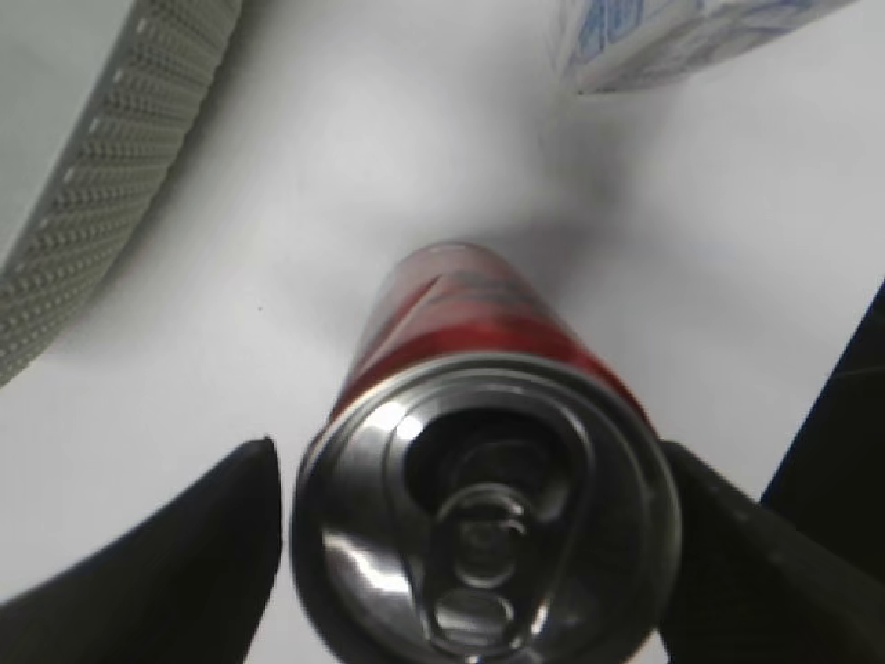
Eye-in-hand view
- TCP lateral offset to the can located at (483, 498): right by 3 millimeters
